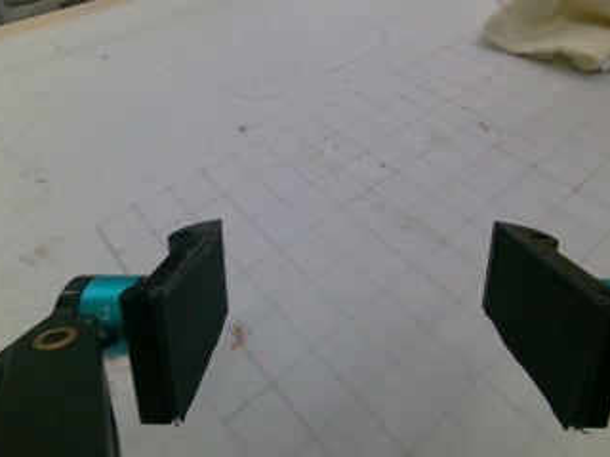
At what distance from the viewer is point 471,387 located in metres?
0.148

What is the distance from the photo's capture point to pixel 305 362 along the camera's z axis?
0.157 metres

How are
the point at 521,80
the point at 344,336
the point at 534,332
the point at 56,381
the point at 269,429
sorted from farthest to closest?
the point at 521,80 > the point at 344,336 > the point at 269,429 > the point at 534,332 > the point at 56,381

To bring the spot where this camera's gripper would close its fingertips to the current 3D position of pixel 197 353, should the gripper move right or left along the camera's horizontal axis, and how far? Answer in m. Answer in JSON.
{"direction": "left", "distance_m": 0.035}

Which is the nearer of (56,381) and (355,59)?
(56,381)

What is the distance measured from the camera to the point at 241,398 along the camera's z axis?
0.149 meters

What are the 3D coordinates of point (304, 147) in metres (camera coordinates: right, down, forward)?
(0.000, -0.047, 0.242)

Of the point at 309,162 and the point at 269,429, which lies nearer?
the point at 269,429

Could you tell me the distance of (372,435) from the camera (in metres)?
0.139

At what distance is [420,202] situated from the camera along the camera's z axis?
209mm

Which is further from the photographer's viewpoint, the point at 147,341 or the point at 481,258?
the point at 481,258

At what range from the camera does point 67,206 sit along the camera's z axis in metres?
0.217

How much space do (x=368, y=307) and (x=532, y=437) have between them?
0.236 ft

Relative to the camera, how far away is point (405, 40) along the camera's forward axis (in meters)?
0.329

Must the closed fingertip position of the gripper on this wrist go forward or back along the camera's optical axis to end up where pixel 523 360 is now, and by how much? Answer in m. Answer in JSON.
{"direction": "back", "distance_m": 0.026}

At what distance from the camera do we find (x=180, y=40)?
341mm

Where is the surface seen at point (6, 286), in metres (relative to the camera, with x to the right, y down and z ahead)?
(-0.132, 0.026, 0.185)

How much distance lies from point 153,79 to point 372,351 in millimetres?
250

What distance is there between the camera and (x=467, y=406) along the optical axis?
0.471 feet

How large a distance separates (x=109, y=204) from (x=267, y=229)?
8.6 cm

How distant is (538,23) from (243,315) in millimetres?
304

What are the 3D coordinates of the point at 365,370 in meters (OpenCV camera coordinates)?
(0.023, 0.053, 0.154)

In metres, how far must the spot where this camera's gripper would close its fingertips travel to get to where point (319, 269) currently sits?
0.072

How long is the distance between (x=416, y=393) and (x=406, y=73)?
228 millimetres

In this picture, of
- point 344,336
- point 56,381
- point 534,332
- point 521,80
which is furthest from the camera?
point 521,80

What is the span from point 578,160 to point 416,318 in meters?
0.145

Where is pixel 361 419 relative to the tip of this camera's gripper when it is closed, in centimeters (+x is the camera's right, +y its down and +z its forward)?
(0.7, 5.9, 2.9)
